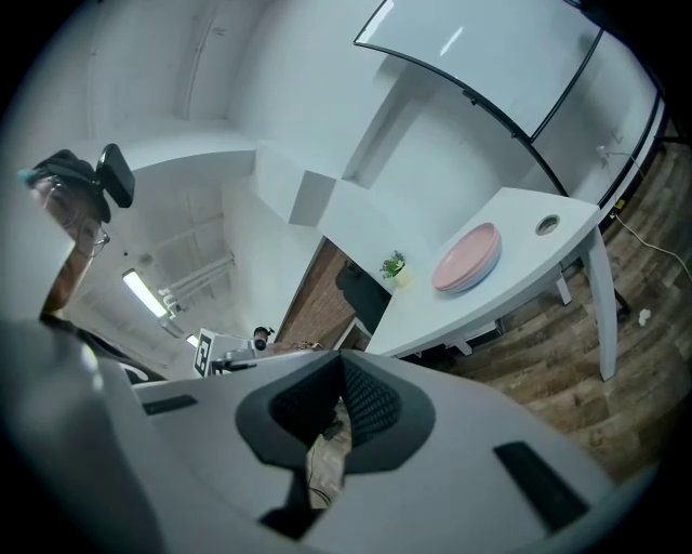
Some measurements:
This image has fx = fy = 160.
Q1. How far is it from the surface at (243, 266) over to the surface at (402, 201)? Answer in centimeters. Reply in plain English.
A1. Straight-line distance, the surface at (243, 266) to the surface at (402, 201): 248.2 centimeters.

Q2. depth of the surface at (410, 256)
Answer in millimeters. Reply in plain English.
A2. The camera is separated from the surface at (410, 256) by 955 millimeters.

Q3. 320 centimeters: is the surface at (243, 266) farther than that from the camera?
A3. No.

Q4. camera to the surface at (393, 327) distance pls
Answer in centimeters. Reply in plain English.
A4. From the lens, the surface at (393, 327) is about 63.1 centimeters away.

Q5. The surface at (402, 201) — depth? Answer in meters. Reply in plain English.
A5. In this image, the depth of the surface at (402, 201) is roughly 0.987 meters.

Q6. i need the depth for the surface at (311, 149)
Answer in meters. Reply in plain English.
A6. Looking through the camera, the surface at (311, 149) is about 0.953 meters away.

